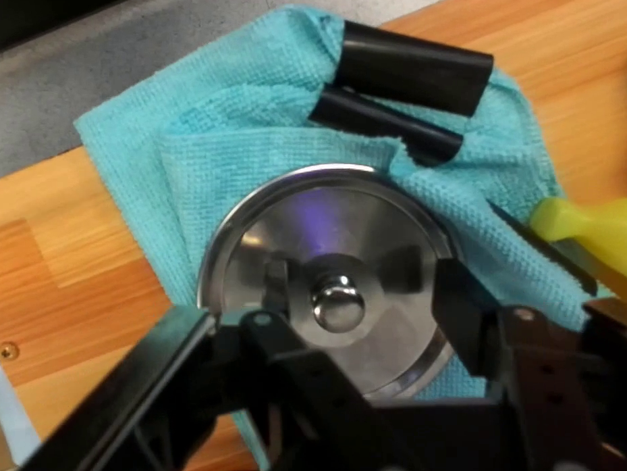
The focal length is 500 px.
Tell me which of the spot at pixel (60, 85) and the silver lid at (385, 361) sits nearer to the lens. The silver lid at (385, 361) is nearer the lens.
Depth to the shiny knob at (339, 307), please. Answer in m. Depth: 0.176 m.
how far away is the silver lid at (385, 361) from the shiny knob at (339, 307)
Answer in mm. Straight line: 32 mm.
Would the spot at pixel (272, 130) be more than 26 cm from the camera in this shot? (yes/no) no
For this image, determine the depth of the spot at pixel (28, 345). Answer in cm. That's 18.8 cm.
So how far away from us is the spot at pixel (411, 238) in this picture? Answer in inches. 7.0 in, roughly.
